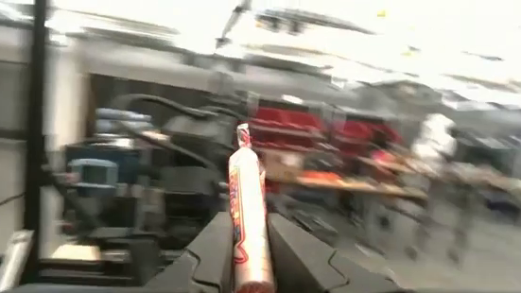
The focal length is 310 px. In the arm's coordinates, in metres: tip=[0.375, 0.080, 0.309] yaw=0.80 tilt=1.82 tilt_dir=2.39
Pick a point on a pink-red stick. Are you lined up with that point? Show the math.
Pink-red stick: pixel (245, 204)
Spot straight below the gripper: (250, 223)
Offset right in the image ≈ -0.004 m
Offset up in the image ≈ -0.003 m
Image right, in the arm's axes = (cos(yaw), sin(yaw)) = (cos(0.80), sin(0.80)) = (0.697, 0.717)
Image up, in the arm's axes = (-sin(yaw), cos(yaw)) = (-0.717, 0.697)
Move = offset right × image right + offset up × image up = -0.004 × (0.697, 0.717) + (-0.003) × (-0.717, 0.697) = (-0.001, -0.005) m
Target = tip + move = (0.375, 0.080) + (-0.001, -0.005) = (0.374, 0.075) m
Length of the move = √((-0.001)² + (-0.005)²) = 0.005 m
Lined up (within 0.02 m)? 0.005 < 0.02, so yes
